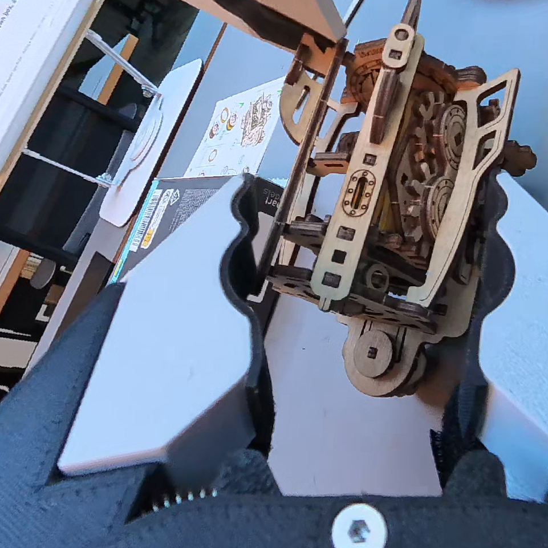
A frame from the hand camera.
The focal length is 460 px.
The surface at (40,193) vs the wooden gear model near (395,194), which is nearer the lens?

Looks like the wooden gear model near (395,194).

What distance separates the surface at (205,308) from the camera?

I'd estimate 90 mm.

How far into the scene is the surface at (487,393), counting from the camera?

Close to 67 mm.

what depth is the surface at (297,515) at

Close to 56 mm.

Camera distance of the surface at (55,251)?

I'd estimate 1433 mm.

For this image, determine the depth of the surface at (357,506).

The camera is 56 mm from the surface at (357,506).

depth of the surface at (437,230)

Maybe 122 mm.

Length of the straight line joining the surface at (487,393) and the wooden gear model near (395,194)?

The distance is about 70 mm.

